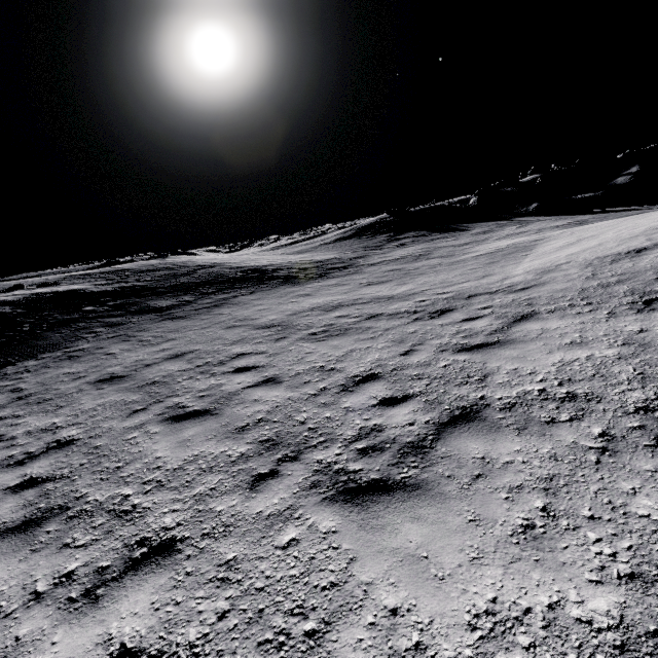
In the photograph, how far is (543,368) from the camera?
513 cm

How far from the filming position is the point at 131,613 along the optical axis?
2846 millimetres

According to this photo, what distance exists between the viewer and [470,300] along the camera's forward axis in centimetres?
974

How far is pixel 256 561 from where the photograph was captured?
121 inches

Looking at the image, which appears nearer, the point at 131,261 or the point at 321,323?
the point at 321,323

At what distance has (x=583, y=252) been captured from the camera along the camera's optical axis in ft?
36.5

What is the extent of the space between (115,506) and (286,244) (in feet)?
166

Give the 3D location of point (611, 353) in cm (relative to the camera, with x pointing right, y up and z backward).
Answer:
(434, -37, -506)

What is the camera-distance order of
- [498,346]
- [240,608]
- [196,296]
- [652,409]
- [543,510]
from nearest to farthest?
[240,608] → [543,510] → [652,409] → [498,346] → [196,296]

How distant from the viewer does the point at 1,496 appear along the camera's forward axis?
4.92 m

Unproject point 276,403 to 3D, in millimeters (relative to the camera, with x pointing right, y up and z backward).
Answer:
(-976, -1374, -6066)

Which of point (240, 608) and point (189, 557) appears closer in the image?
point (240, 608)

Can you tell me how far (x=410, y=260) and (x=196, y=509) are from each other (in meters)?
17.2

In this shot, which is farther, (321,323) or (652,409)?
(321,323)

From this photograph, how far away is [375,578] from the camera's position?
2691 mm

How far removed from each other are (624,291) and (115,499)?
33.7ft

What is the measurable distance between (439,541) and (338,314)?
342 inches

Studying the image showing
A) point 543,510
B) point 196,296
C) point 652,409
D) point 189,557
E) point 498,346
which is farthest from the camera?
point 196,296

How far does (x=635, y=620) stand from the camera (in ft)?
6.84

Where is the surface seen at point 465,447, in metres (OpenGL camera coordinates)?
(1.63, -1.42, -3.93)

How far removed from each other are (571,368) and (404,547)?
383 cm

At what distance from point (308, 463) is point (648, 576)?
10.5 ft

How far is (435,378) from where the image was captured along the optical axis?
18.8 ft
